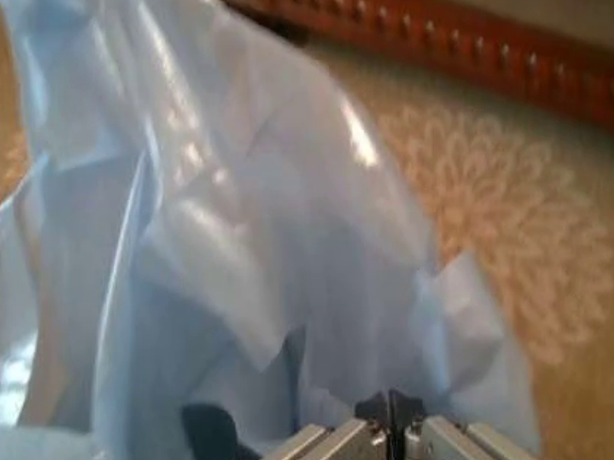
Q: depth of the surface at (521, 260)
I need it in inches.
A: 24.3 in.
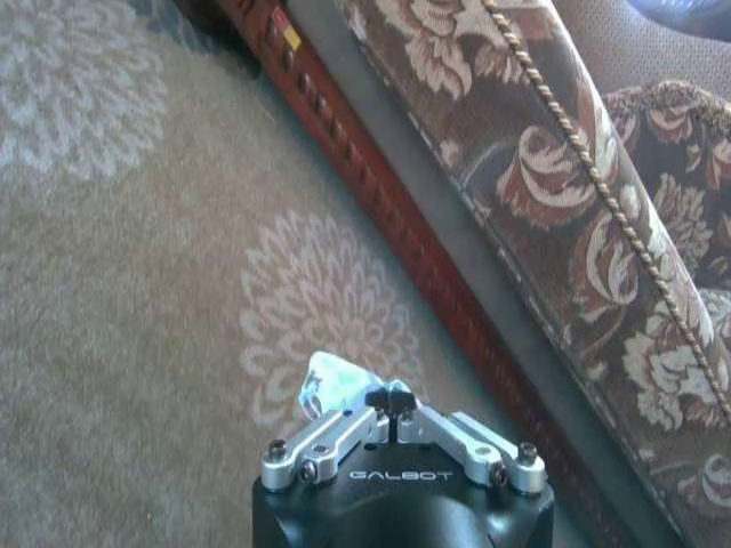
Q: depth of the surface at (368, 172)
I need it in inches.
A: 26.9 in.
